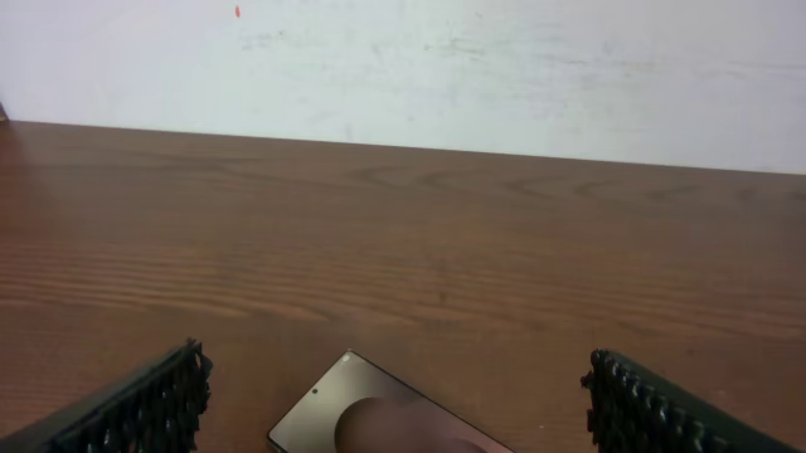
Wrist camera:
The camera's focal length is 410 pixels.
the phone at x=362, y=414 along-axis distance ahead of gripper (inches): 4
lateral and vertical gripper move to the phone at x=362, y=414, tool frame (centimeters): left: 3 and down: 14
